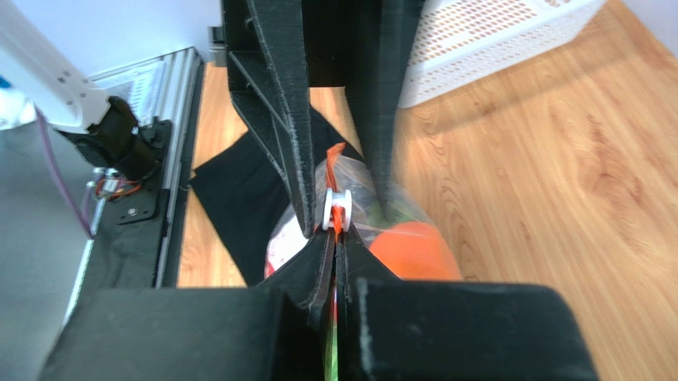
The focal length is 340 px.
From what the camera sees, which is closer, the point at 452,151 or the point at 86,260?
the point at 452,151

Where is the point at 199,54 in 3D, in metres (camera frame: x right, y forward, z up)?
(-0.295, 0.742, 0.296)

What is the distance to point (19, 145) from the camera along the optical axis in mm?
717

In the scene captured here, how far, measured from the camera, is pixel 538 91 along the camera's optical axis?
47.0cm

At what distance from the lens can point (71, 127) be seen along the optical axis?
16.87 inches

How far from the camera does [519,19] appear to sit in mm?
538

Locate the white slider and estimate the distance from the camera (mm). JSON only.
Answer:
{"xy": [334, 208], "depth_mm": 138}

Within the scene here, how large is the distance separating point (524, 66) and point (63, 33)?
0.862 meters

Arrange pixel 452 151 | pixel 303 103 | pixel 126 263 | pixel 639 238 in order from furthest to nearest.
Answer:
pixel 126 263, pixel 452 151, pixel 639 238, pixel 303 103

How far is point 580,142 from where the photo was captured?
16.49 inches

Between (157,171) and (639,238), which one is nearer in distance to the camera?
(639,238)

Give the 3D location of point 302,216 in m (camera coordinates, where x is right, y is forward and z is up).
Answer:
(-0.012, 0.125, -0.010)

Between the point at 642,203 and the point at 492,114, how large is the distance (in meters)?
0.196

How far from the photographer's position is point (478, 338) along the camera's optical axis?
31 mm

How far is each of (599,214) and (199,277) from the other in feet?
1.608

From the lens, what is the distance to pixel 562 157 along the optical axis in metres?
0.415

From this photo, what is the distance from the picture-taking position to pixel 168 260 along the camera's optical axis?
48.8cm

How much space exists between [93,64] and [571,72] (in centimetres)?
91.9

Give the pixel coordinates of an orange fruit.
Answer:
(413,250)
